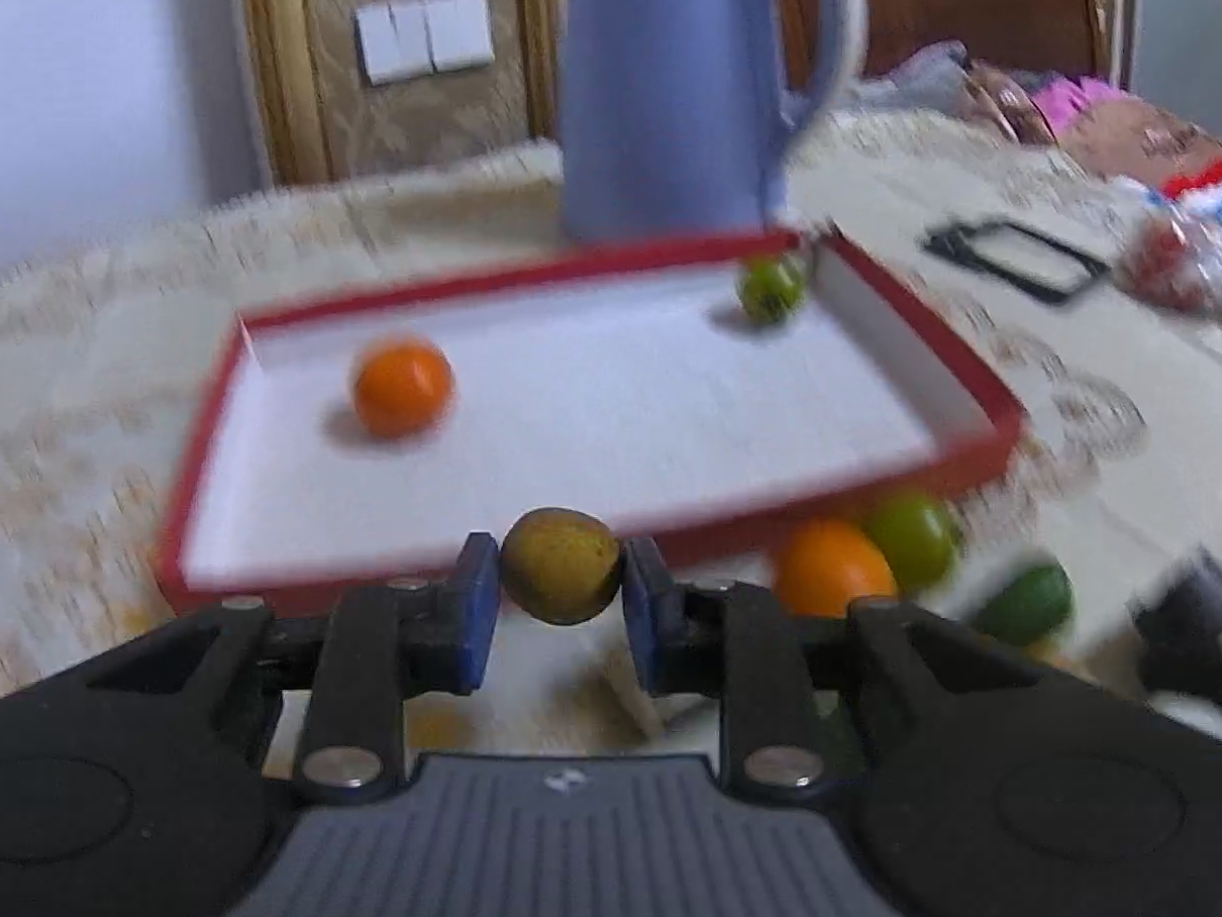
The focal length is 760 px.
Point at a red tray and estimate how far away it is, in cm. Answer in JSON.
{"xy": [920, 336], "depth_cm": 32.1}
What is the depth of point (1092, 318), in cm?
37.3
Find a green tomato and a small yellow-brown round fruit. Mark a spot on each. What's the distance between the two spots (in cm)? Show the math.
Green tomato: at (771, 288), depth ~ 35.8 cm
Small yellow-brown round fruit: at (562, 566), depth ~ 13.4 cm
Gap in the image plane ~ 12.6 cm
Depth gap = 35.8 - 13.4 = 22.4 cm
Straight-line distance = sqrt(gap in the image plane**2 + depth gap**2) = sqrt(12.6**2 + 22.4**2) = 25.7 cm
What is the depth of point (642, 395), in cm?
33.6
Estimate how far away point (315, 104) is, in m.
0.823
